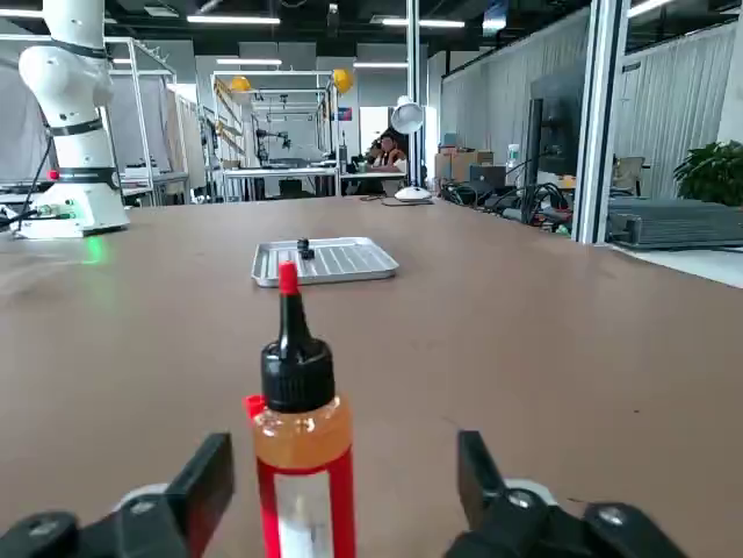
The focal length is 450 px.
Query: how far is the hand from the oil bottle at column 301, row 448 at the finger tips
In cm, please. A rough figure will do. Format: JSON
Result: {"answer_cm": 3}
